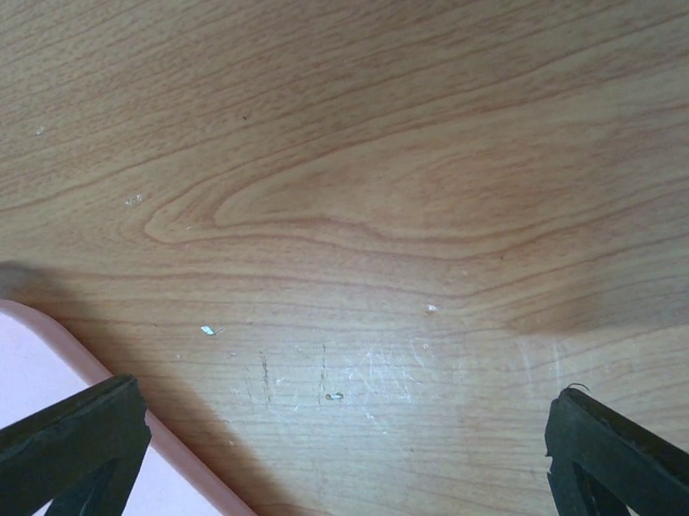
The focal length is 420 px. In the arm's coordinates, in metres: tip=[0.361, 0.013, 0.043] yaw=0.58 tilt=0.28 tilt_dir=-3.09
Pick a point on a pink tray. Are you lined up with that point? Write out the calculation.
Pink tray: at (46, 366)
Spot straight below the gripper: (377, 337)
Error right in the picture ≈ -0.112 m
Error up in the picture ≈ -0.018 m
Picture right, in the arm's axes = (cos(yaw), sin(yaw)) = (cos(0.58), sin(0.58)) = (0.836, 0.548)
Picture up, in the arm's axes = (-sin(yaw), cos(yaw)) = (-0.548, 0.836)
Move = error right × picture right + error up × picture up = -0.112 × (0.836, 0.548) + (-0.018) × (-0.548, 0.836) = (-0.084, -0.076) m
New position = tip + move = (0.361, 0.013) + (-0.084, -0.076) = (0.277, -0.063) m
Length of the move = √((-0.084)² + (-0.076)²) = 0.113 m
Lined up (within 0.02 m)? 0.113 ≥ 0.02, so no
